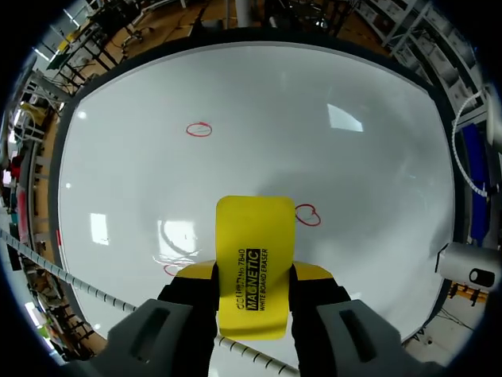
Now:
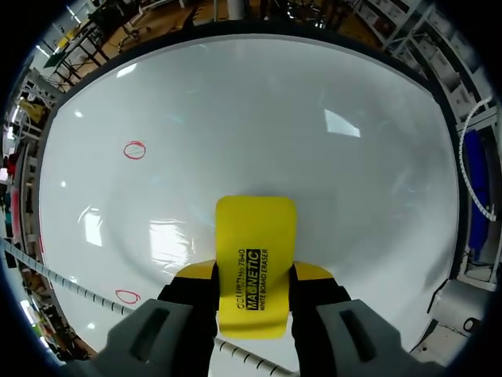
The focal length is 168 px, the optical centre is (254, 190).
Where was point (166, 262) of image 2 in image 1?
hidden
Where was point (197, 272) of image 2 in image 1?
on the gripper
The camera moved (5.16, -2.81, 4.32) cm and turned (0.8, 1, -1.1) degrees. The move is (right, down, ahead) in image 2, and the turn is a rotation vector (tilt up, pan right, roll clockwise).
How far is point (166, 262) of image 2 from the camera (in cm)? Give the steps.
Same point in image 1: hidden, so can't triangulate
Depth ≈ 12.1 cm
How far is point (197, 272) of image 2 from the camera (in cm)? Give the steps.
Same point in image 1: it moves with the camera, so can't triangulate
Depth ≈ 8.0 cm
